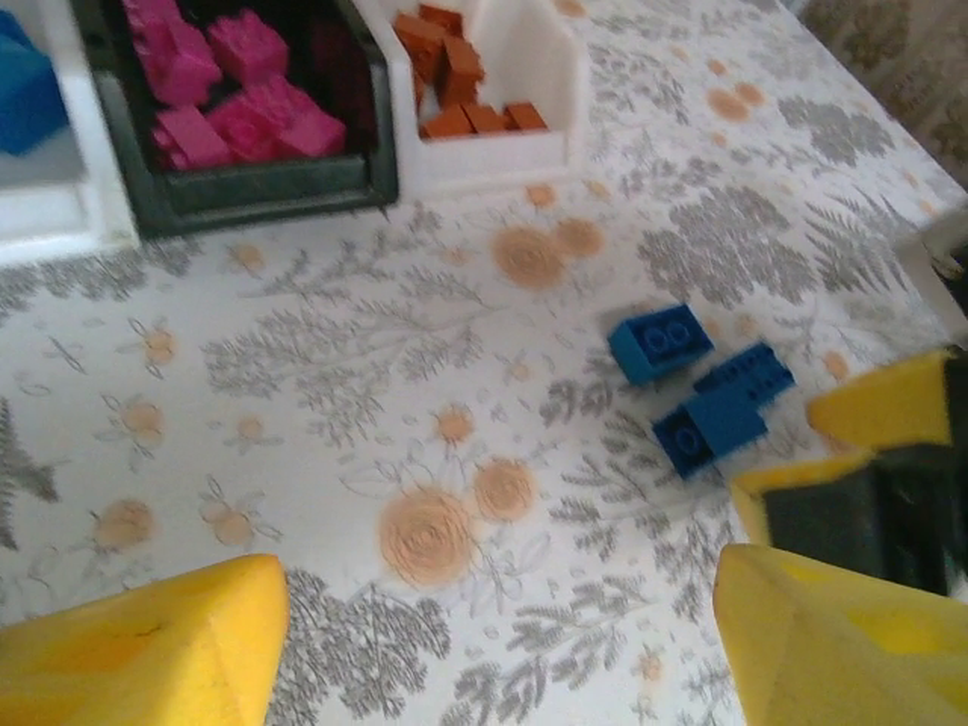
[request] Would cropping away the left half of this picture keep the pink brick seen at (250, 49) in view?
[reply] no
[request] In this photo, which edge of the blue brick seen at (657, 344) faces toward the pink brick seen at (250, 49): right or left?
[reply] left
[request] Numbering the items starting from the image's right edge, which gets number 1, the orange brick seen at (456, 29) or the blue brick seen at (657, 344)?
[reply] the blue brick
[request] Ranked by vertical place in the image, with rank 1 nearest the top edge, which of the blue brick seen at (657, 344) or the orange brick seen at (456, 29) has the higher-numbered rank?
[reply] the blue brick
